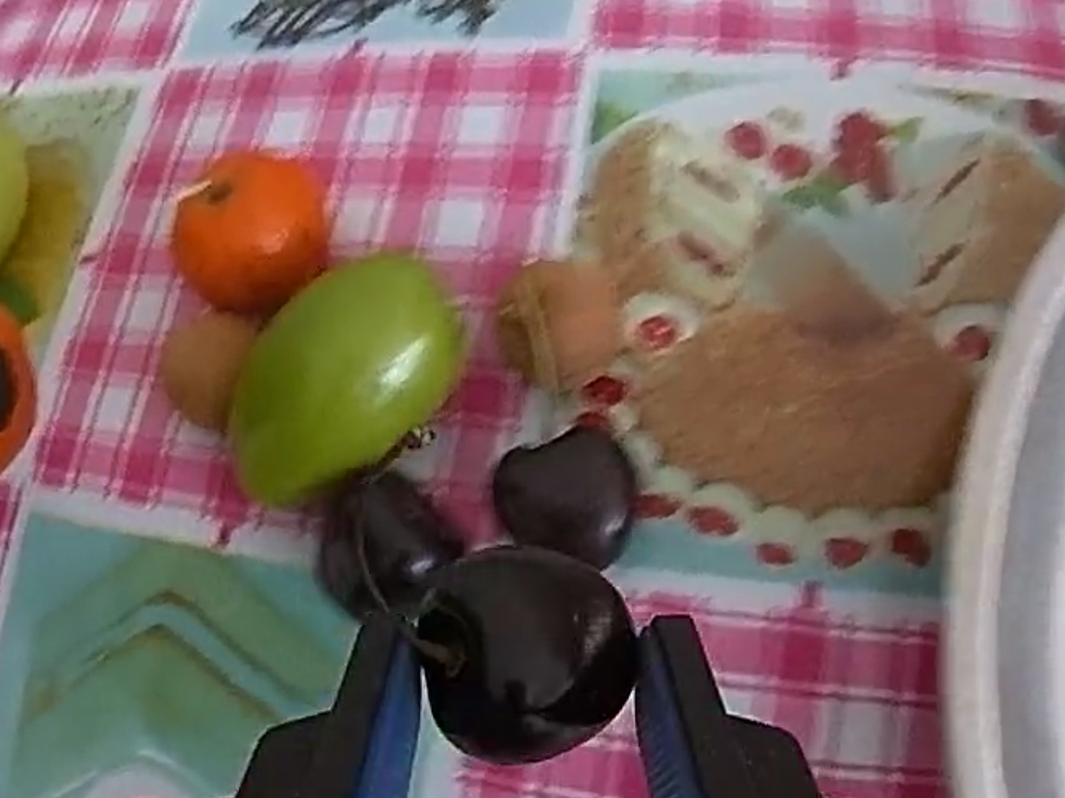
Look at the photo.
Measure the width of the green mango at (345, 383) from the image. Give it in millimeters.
Looks like 35 mm.

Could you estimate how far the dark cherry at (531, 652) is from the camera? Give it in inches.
About 4.4 in.

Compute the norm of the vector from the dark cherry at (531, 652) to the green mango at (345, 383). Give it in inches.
I'd say 3.2 in.

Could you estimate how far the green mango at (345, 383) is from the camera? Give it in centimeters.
The camera is 17.8 cm from the green mango at (345, 383).

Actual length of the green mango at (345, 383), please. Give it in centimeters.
It comes to about 5.3 cm.

